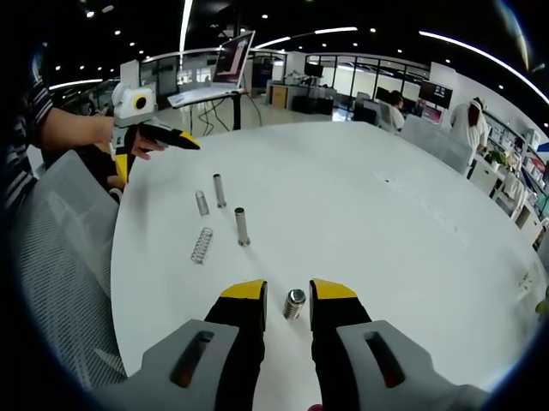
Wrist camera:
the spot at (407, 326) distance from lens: 5.5 inches
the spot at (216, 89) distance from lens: 24.4 inches
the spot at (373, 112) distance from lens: 145.7 inches
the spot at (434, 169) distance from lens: 21.1 inches
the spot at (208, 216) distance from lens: 10.8 inches
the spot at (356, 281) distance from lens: 7.8 inches
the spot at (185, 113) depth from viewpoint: 147.3 inches
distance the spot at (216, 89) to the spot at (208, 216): 24.6 inches
